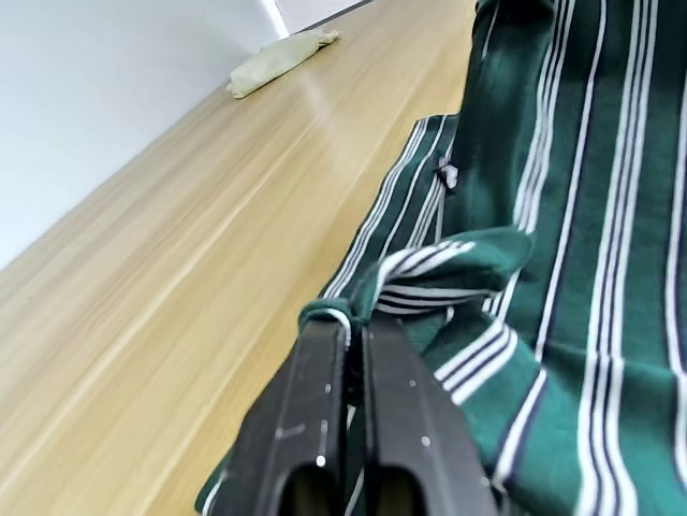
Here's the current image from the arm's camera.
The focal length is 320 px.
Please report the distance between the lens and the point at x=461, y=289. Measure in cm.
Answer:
roughly 11.4 cm
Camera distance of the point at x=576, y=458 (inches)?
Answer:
roughly 3.7 in
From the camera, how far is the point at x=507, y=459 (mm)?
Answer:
roughly 99 mm
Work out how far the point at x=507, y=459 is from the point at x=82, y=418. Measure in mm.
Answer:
roughly 260 mm
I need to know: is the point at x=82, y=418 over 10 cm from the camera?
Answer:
yes
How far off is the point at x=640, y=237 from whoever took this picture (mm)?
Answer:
roughly 129 mm
